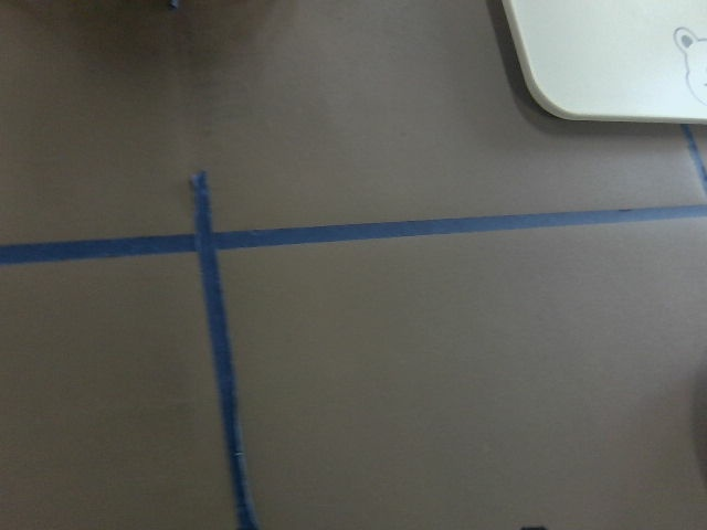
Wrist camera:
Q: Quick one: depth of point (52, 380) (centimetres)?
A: 23.9 centimetres.
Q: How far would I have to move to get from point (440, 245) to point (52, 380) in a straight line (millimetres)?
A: 223 millimetres.
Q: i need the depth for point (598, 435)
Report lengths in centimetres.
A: 32.4 centimetres.
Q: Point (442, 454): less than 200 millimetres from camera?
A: Nope.
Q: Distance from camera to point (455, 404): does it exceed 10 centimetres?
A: Yep.
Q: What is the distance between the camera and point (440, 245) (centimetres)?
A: 32.4 centimetres.
